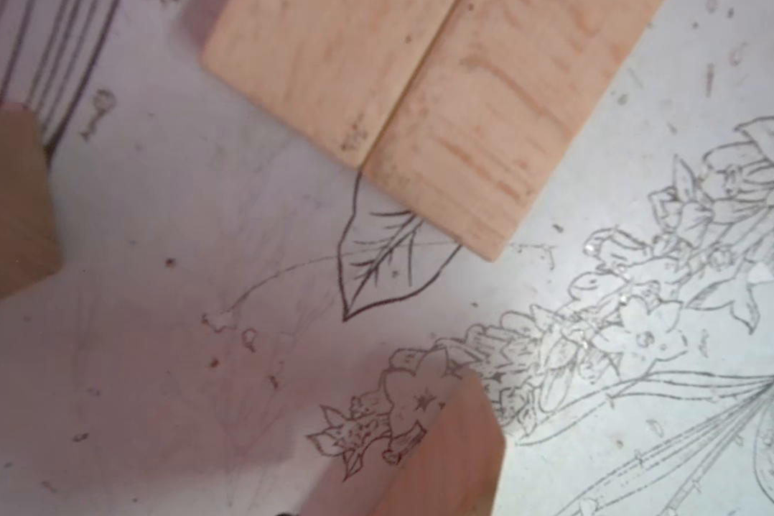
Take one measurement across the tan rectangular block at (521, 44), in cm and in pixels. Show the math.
Physical size ≈ 2.9 cm
Edge pixels: (458, 4), (602, 96)
Size in pixels = √((602 - 458)² + (96 - 4)²) = 171 px
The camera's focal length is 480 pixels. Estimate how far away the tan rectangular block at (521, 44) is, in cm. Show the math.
Distance from the camera = focal length · physical size / size in pixels = 480 · 2.9 / 171 = 8.1 cm
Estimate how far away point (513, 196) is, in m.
0.088
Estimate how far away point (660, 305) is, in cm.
11.5
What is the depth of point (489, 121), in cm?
8.4
